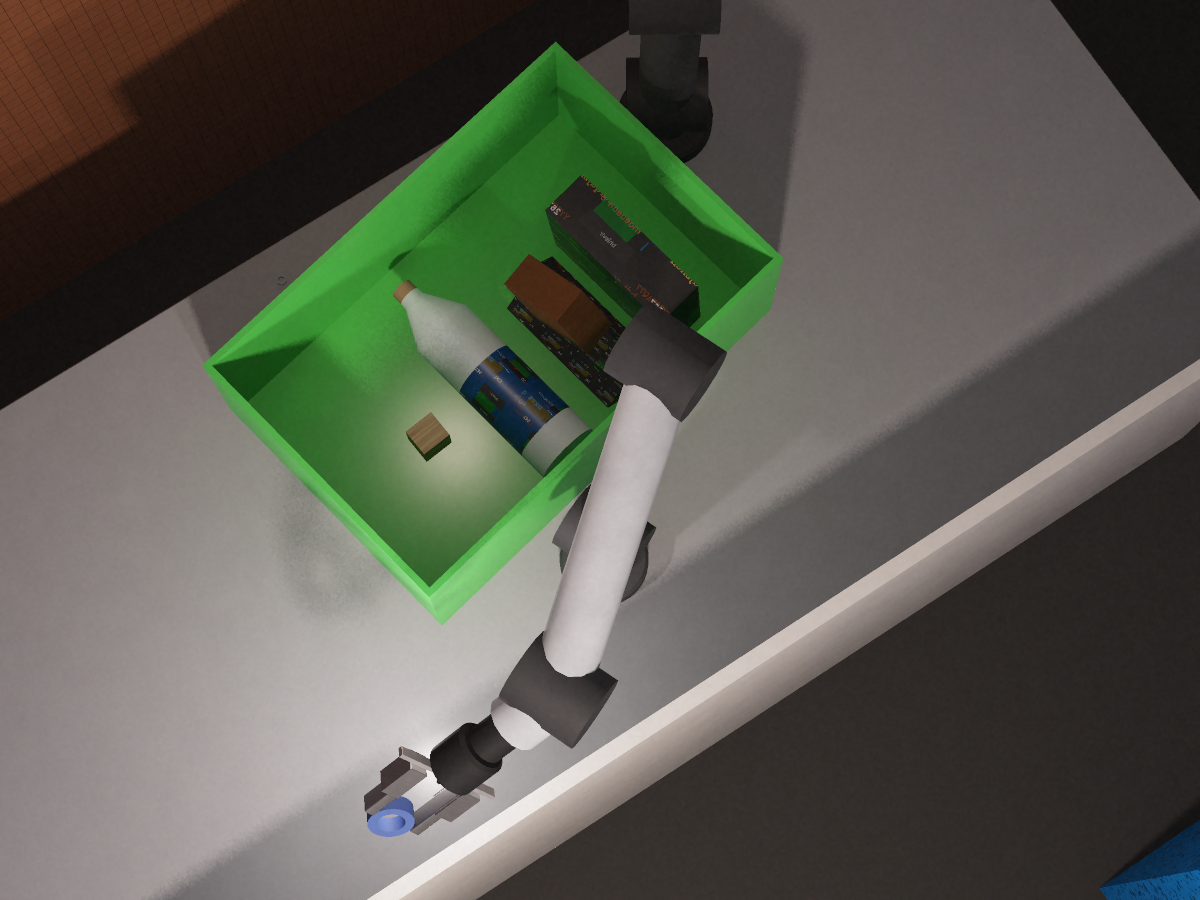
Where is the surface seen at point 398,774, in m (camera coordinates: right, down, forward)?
(-0.217, 0.350, 2.444)

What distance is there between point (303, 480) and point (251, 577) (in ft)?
0.48

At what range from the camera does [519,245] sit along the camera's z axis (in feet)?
9.88

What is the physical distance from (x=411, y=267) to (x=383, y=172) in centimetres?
74.4

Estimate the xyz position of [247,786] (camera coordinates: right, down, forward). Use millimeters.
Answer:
(-444, 424, 2851)

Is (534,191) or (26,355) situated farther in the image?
(26,355)

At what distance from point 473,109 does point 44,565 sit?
47.07 inches

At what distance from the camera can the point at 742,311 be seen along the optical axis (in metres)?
2.84

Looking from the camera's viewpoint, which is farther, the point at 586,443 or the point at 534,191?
the point at 534,191

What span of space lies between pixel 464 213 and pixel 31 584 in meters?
0.74

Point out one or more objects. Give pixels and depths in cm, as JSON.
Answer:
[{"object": "block", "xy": [428, 436], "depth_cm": 290.6}]

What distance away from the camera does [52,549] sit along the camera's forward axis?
9.582 feet

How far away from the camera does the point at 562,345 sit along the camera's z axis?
2.94 m

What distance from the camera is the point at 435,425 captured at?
291.0 cm

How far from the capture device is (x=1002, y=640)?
3532 millimetres

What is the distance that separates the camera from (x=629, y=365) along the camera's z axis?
2276 mm

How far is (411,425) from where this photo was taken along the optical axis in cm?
295.5

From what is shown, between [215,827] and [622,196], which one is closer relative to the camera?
[215,827]
